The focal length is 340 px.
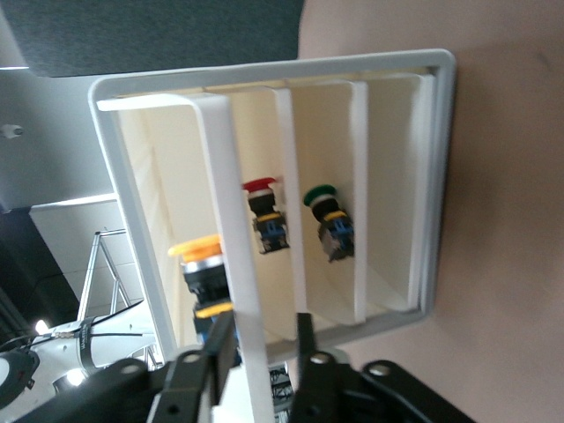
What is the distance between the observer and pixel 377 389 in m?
0.102

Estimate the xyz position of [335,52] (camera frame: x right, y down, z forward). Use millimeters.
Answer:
(78, -253, 528)

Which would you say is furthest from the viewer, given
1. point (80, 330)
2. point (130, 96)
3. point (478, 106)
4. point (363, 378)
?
point (80, 330)

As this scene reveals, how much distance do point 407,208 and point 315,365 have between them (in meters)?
0.278

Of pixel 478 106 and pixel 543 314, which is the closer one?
pixel 543 314

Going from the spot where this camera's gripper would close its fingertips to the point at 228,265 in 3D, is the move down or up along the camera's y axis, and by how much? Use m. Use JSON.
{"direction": "up", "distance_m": 0.040}

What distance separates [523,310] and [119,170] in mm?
328

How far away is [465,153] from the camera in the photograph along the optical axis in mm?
302

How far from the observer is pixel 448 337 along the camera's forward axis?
361mm

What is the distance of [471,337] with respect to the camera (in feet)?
1.074

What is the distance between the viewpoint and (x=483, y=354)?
0.316 meters

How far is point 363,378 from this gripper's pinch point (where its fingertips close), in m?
0.066

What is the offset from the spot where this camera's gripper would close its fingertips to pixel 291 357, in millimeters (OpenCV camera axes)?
(17, 75, 166)

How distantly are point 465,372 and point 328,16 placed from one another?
1.710 feet

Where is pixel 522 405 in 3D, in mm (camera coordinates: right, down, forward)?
(197, 158, 282)

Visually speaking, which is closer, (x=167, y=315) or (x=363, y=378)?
(x=363, y=378)

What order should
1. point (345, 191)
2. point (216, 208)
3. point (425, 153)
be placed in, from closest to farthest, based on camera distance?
1. point (216, 208)
2. point (425, 153)
3. point (345, 191)

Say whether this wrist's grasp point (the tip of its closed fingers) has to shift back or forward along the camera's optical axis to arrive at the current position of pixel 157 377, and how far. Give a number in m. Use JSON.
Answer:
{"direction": "back", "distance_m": 0.050}

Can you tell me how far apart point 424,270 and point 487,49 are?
0.707 feet

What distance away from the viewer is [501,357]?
0.296 m

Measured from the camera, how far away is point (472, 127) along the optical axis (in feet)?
0.953

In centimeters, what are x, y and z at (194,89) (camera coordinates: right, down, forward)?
(-6.6, -9.1, 24.7)

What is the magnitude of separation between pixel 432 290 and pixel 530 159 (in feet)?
0.596

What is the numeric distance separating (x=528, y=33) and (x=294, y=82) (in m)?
0.164

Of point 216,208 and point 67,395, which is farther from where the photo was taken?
point 216,208

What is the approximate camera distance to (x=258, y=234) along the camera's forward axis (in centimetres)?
35.9

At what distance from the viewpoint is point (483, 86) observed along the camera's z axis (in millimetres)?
273
